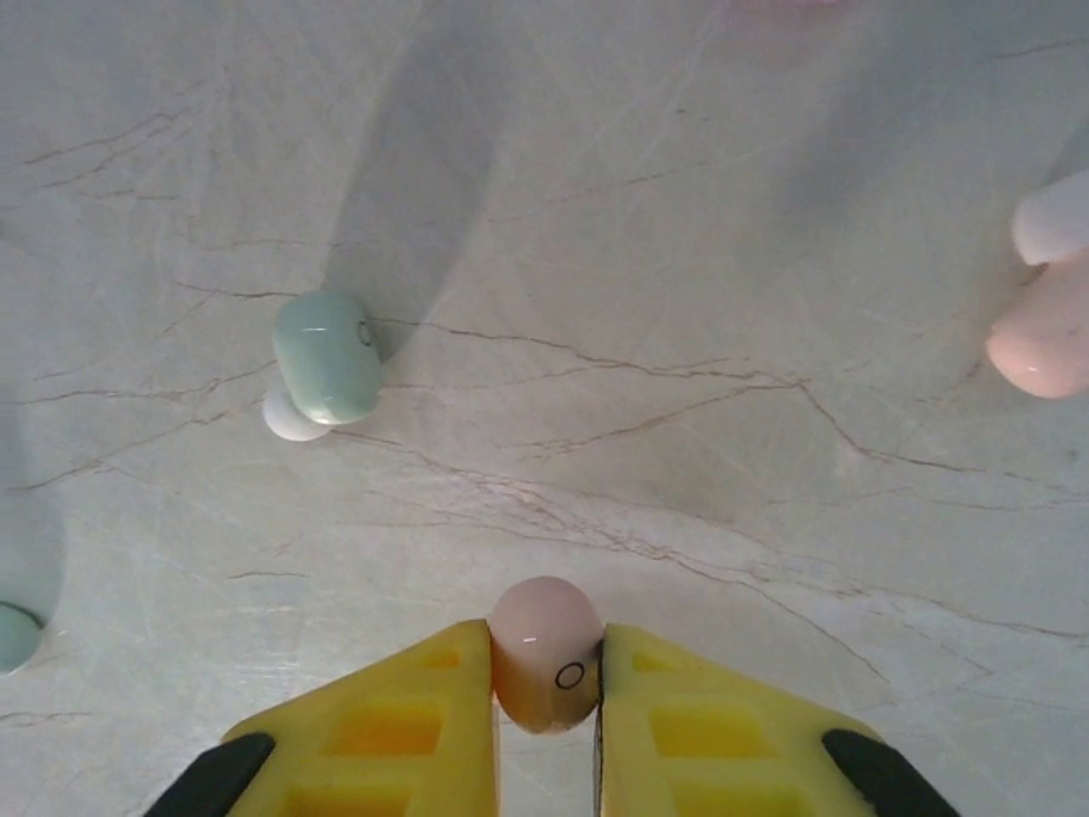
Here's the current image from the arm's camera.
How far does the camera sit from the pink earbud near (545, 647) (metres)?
0.080 m
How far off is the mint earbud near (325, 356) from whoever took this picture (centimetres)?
10.2 cm
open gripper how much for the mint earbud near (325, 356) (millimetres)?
16 mm
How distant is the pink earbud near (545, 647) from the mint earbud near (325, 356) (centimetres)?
5.4 cm
